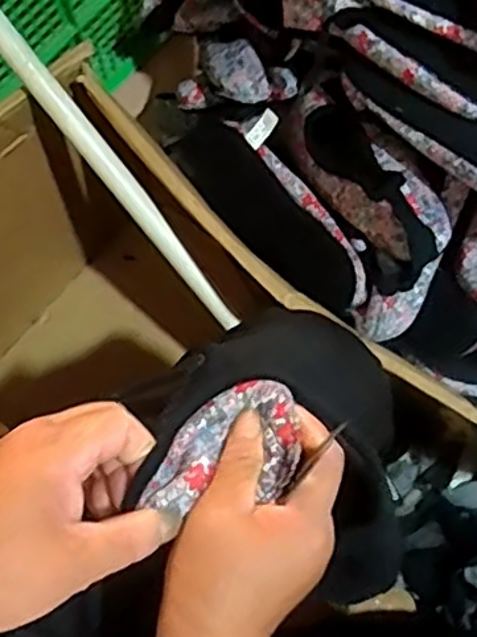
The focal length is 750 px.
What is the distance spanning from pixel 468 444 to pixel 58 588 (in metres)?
0.610

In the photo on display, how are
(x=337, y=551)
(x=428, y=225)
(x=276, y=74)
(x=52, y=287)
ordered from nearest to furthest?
(x=337, y=551) < (x=428, y=225) < (x=276, y=74) < (x=52, y=287)

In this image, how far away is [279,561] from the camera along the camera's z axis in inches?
13.48

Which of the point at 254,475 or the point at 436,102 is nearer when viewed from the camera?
the point at 254,475

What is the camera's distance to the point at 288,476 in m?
0.361

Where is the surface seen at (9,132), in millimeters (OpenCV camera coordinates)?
(-210, -171, 691)

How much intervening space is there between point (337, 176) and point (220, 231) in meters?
0.123

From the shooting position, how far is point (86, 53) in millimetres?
686

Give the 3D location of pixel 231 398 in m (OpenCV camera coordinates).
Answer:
(-0.003, 0.041, 0.384)

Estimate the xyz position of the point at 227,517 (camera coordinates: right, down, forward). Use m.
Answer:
(-0.005, 0.092, 0.349)

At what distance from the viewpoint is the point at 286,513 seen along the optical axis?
348 millimetres

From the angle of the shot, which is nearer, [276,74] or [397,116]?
[397,116]

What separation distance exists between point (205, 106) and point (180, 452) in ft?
1.781

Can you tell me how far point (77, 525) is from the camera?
32.6cm

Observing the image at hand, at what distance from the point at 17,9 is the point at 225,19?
0.728 feet

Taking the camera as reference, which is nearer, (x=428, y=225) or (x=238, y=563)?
(x=238, y=563)

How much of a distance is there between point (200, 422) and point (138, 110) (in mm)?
740

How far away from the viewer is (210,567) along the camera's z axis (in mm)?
343

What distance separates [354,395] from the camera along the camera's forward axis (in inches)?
18.93

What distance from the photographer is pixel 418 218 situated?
0.621 m

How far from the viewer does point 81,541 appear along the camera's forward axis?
32.5 cm

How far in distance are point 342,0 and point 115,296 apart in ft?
1.522

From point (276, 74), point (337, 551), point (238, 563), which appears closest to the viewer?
point (238, 563)
